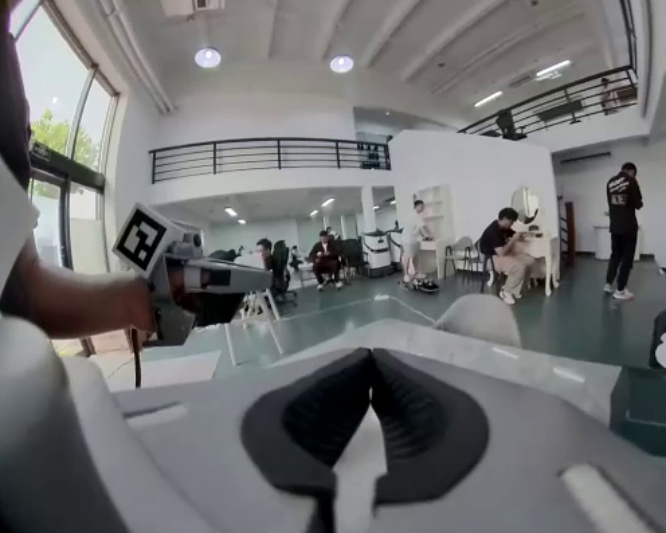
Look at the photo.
Operator: Is distance camera to the point at [484, 266] smaller than 4 m?
Robot: yes
Operator: farther from camera: the point at [373, 222] or the point at [336, 289]?
Robot: the point at [373, 222]
Operator: Looking at this photo, is the point at [490, 255] farther from the camera than the point at [326, 267]?
Robot: no
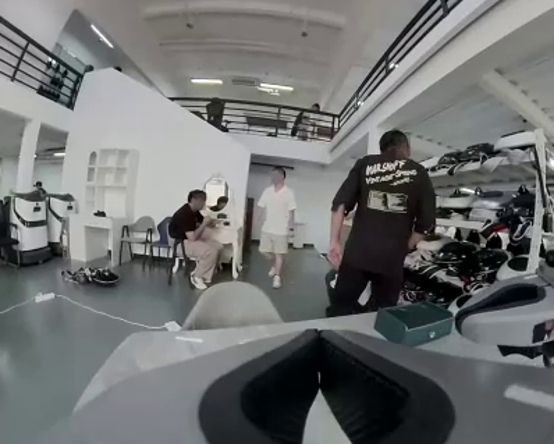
Operator: Is distance camera to the point at [233, 174] smaller than 2 m?
Robot: no
Operator: farther from camera: the point at [216, 73] or the point at [426, 337]?
Robot: the point at [216, 73]
Operator: Looking at this photo, is the point at [191, 173] farther from the camera than the point at [396, 109]?
Robot: yes
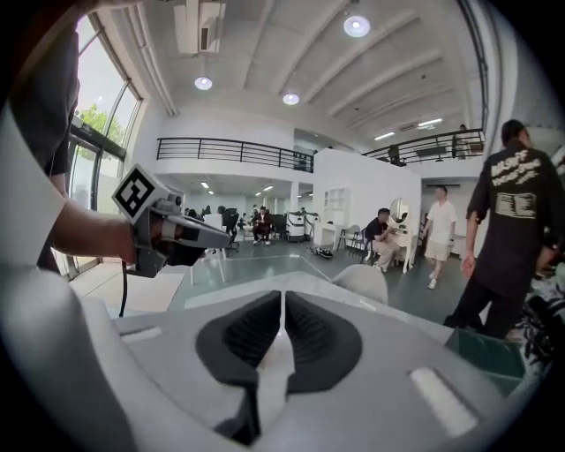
Operator: Is distance camera to the point at [346, 274] smaller than 2 m?
Robot: yes
Operator: farther from camera: the point at [279, 134] or the point at [253, 258]?
Robot: the point at [279, 134]
Operator: Looking at this photo, is the point at [242, 158] farther from the camera than the point at [374, 146]?
Robot: no
